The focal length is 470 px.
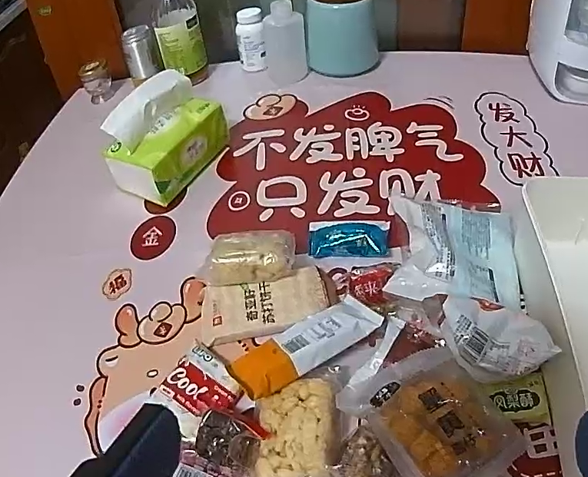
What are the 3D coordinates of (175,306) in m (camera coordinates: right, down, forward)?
(-0.118, 0.064, 0.454)

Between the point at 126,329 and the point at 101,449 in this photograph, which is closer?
the point at 101,449

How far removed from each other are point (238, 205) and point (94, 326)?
0.679 ft

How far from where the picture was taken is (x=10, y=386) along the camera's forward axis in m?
0.415

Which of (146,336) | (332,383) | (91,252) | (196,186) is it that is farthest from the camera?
(196,186)

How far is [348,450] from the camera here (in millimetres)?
316

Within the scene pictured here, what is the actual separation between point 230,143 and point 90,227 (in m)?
0.212

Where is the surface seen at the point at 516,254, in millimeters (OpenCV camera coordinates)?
(214, 14, 422)

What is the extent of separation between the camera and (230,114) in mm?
667

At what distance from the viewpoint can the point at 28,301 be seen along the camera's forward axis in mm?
486

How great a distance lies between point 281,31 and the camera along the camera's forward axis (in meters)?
0.650

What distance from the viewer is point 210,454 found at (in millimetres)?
326

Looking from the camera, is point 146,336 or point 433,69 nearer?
point 146,336

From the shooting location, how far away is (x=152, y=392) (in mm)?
395

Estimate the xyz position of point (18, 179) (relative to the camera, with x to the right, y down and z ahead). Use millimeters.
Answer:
(-439, -99, 655)

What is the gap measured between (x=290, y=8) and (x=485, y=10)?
334 mm

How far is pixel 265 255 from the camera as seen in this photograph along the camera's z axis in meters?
0.433

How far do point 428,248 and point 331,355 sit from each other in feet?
0.434

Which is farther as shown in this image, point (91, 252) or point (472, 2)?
point (472, 2)

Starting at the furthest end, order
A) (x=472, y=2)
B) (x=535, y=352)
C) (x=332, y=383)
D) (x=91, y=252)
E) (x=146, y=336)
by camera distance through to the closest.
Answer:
(x=472, y=2)
(x=91, y=252)
(x=146, y=336)
(x=332, y=383)
(x=535, y=352)

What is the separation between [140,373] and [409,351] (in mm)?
243

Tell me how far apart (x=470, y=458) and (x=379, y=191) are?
12.46 inches

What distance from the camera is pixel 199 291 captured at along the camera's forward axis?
0.460m
